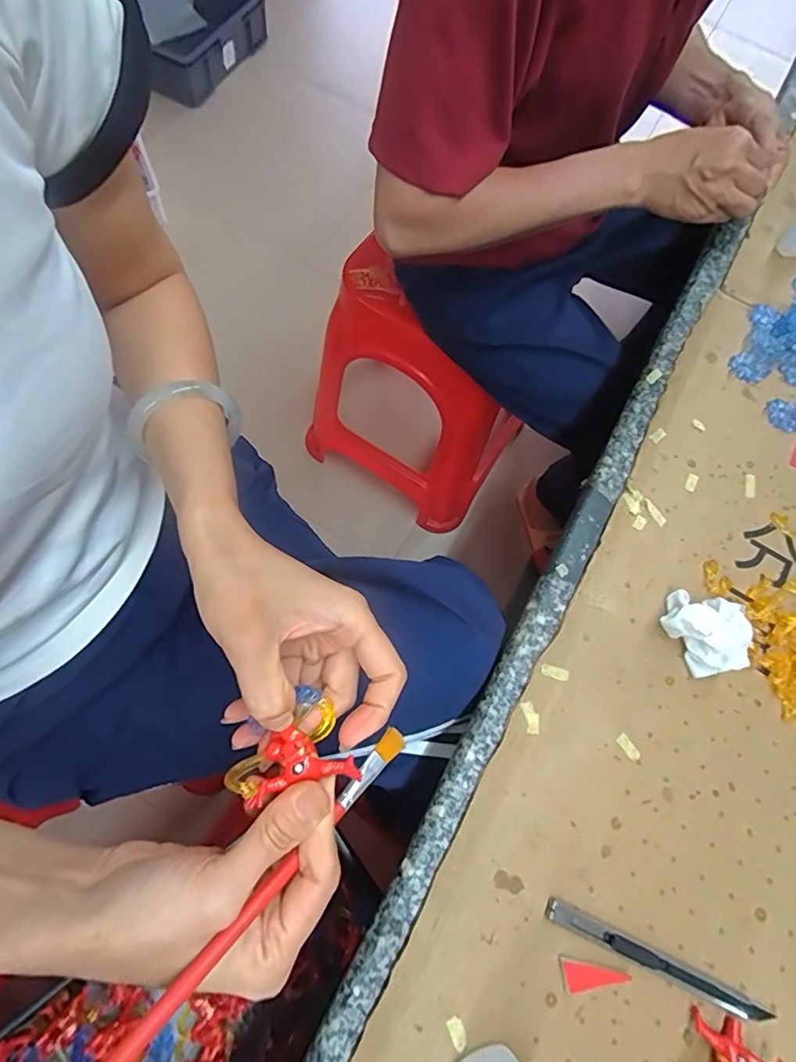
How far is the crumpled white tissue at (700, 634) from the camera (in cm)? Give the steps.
Edge pixels: (662, 628), (752, 628)
Physical size: about 6.2 cm
Apparent size = 752 - 662 = 90 px
Focal length: about 520 px
Depth = focal length * physical size / apparent size = 520 * 6.2 / 90 = 35.8 cm
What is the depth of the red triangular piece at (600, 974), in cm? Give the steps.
Edge pixels: (560, 965), (630, 979)
Physical size: about 4.1 cm
Apparent size = sqrt((630 - 560)^2 + (979 - 965)^2) = 71 px
Depth = focal length * physical size / apparent size = 520 * 4.1 / 71 = 30.0 cm
